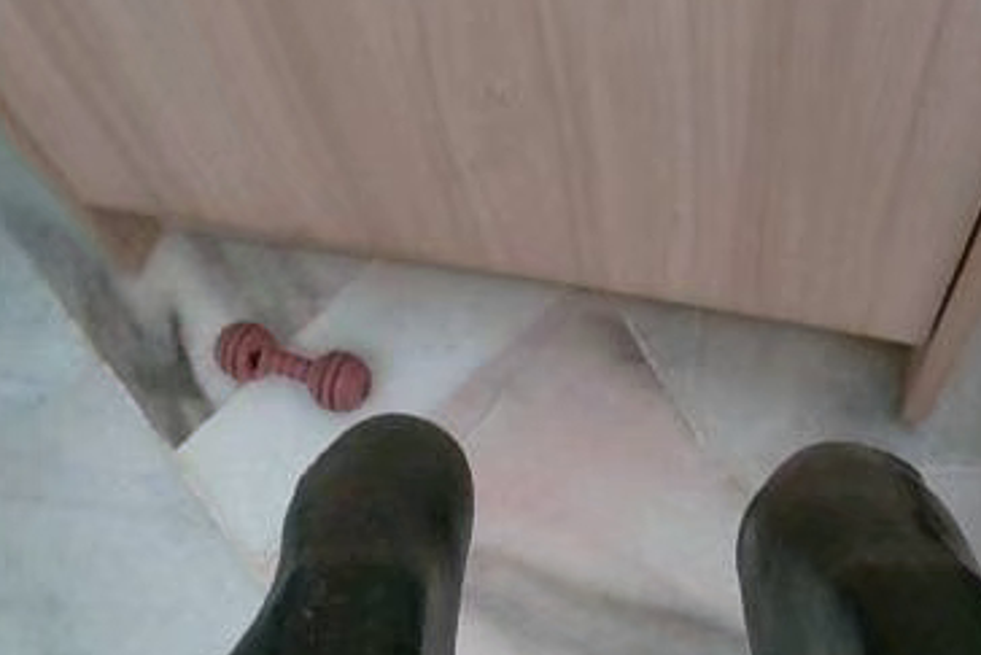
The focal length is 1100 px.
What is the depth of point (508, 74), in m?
0.50
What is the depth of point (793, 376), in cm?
71.3
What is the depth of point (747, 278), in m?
0.60
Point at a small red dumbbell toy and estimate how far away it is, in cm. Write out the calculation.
Location: (292, 365)
Opposite edges: (219, 343), (371, 391)
Apparent size = sqrt((371 - 219)^2 + (391 - 343)^2) = 159 px
Actual size: about 11.3 cm
Depth = focal length * actual size / apparent size = 1100 * 11.3 / 159 = 78.2 cm
